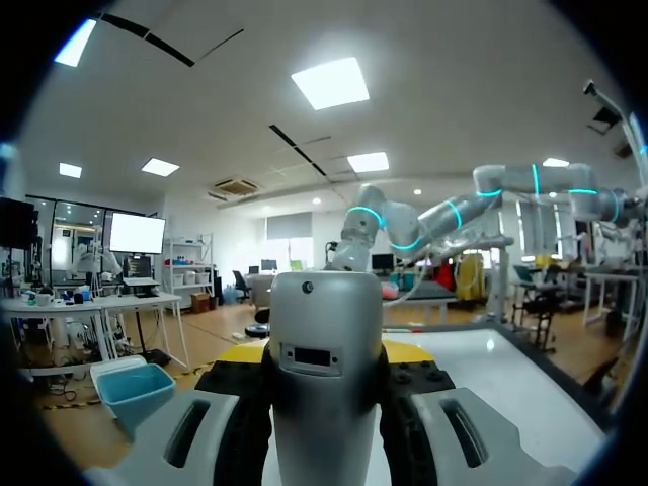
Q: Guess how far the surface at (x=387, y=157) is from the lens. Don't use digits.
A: Ten feet
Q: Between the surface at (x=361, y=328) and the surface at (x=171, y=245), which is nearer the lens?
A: The surface at (x=361, y=328)
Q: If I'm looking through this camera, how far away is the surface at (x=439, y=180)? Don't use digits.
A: Twelve feet
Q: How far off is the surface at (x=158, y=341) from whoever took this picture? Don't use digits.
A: Seven feet
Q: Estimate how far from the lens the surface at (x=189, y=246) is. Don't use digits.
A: Fourteen feet
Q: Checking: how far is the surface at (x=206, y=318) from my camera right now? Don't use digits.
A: Eleven feet
